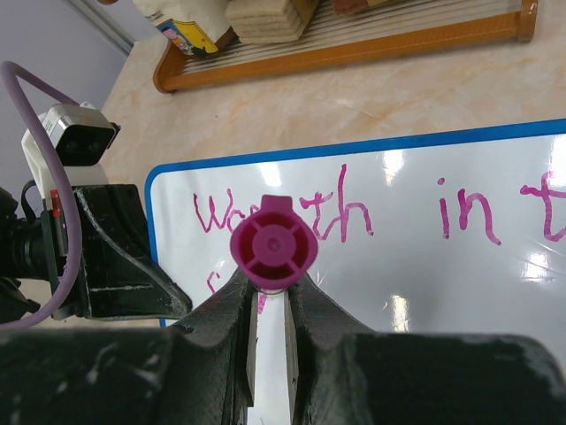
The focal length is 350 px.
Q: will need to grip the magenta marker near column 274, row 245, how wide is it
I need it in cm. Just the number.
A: 1.7
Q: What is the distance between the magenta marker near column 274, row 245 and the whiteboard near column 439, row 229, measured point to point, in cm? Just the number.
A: 10.9
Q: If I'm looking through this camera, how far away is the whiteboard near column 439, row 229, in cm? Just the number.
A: 15.7
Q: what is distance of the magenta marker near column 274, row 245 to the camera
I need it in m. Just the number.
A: 0.076
